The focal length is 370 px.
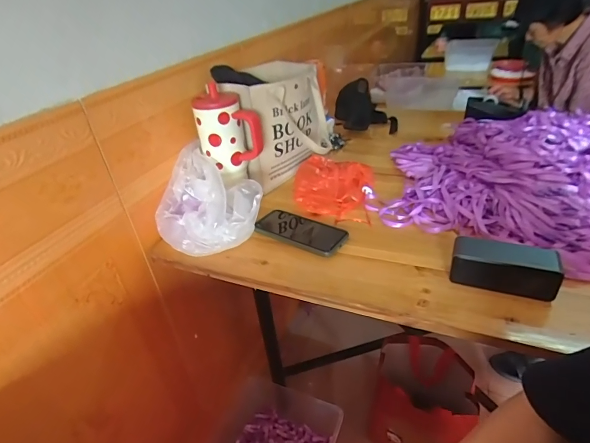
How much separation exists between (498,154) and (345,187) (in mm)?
294

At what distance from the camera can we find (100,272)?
1.965 feet

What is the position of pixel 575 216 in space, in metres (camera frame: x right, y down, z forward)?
(0.441, -0.007, 0.579)

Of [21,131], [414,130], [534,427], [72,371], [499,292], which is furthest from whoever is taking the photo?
[414,130]

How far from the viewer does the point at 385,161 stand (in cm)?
90.5

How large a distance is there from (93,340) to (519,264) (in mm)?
652

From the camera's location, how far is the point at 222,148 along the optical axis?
696 mm

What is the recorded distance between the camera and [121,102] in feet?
1.986

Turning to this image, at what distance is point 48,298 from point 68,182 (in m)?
0.169

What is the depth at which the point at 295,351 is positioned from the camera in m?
1.381

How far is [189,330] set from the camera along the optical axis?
0.847 m

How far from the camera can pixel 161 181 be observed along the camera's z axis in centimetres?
71.8

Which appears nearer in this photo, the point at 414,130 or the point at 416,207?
the point at 416,207

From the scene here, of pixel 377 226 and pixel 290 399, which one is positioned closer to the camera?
pixel 377 226

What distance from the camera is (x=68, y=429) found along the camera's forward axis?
58.2 centimetres

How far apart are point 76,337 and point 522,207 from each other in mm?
748

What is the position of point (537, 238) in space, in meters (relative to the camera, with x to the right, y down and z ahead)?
(0.380, 0.026, 0.578)

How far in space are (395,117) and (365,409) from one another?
0.914m

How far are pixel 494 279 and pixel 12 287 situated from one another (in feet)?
2.099

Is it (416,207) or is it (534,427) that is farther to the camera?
(416,207)

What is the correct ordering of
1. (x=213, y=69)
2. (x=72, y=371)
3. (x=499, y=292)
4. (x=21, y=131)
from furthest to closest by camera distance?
(x=213, y=69) > (x=72, y=371) > (x=499, y=292) > (x=21, y=131)

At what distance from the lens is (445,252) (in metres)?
0.590

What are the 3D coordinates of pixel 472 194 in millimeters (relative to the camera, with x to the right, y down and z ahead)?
(321, -49, 666)
